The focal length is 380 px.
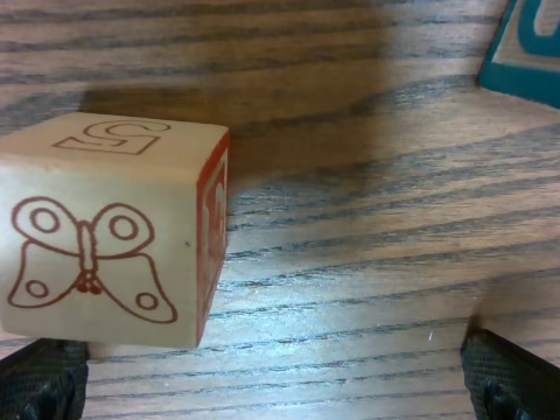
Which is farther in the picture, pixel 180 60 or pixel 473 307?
pixel 473 307

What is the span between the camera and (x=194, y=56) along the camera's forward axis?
69 mm

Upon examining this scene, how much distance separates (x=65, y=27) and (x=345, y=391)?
0.348 feet

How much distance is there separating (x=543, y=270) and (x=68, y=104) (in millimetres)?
108

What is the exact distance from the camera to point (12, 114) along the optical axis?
74mm

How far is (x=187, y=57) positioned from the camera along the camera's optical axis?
0.069 meters

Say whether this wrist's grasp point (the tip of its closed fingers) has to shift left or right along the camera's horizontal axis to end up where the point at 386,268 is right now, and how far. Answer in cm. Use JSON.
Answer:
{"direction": "right", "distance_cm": 2.4}

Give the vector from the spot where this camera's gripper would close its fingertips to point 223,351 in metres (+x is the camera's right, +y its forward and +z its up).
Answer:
(-0.015, 0.003, -0.002)

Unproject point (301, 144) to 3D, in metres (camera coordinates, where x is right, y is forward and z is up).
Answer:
(0.004, 0.075, 0.013)

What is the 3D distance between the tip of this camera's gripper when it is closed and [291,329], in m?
0.005

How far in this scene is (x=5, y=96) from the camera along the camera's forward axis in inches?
2.87

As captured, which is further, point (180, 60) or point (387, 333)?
point (387, 333)

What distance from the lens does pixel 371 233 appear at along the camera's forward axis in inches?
3.28

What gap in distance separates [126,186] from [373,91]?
4.8 cm

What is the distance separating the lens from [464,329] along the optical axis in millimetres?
94

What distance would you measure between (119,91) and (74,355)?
62 millimetres

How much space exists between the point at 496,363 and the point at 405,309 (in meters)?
0.021

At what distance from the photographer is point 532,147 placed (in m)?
0.075

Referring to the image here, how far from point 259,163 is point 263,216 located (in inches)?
0.46

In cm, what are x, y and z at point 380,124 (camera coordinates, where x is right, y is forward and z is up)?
(2.0, 7.3, 1.7)

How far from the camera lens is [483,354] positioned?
8.6 cm

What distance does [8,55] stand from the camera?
7.0cm

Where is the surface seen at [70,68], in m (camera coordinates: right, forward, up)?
(-0.039, 0.071, 0.027)

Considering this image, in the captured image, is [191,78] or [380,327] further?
[380,327]
